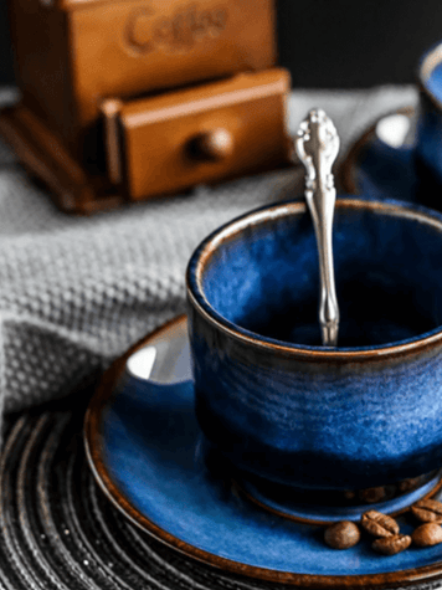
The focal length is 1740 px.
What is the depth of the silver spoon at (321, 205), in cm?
53.6
